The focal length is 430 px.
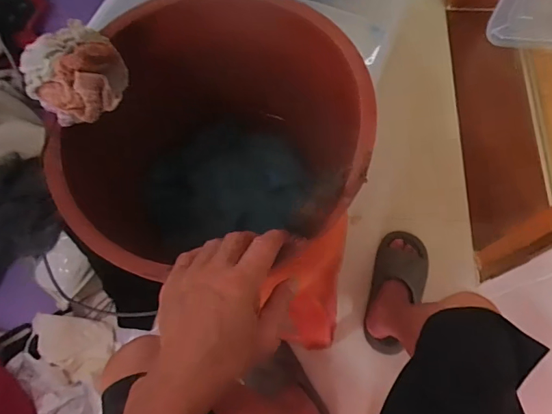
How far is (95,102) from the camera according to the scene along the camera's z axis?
17.16 inches

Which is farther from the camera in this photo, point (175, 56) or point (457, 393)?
point (175, 56)

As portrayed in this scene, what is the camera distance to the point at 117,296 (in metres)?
1.049

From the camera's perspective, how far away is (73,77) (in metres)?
0.419

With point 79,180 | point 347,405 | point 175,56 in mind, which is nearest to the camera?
point 79,180

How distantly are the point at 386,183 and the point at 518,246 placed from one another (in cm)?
36.4

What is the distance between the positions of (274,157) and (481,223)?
683mm

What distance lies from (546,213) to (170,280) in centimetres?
68.3

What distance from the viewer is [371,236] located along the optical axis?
1.092 meters

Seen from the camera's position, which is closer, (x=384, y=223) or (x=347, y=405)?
(x=347, y=405)

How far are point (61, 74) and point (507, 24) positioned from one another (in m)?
1.255

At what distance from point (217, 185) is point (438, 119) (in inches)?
31.71

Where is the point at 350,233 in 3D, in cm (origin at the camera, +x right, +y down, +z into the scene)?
(18.2, 6.3, 105.2)

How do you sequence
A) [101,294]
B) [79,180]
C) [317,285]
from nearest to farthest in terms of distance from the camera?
[79,180] < [317,285] < [101,294]

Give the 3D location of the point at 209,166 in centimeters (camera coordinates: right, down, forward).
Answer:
(-9.3, -5.7, 61.4)

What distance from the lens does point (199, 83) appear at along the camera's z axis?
1.948 feet

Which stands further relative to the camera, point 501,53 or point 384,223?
point 501,53

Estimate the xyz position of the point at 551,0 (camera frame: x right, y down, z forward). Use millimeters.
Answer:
(745, -558, 1153)

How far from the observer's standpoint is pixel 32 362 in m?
0.949

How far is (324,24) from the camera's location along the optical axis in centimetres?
46.4

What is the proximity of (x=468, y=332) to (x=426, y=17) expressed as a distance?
100.4 cm

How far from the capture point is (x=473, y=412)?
1.547ft

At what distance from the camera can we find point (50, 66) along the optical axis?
1.328 ft
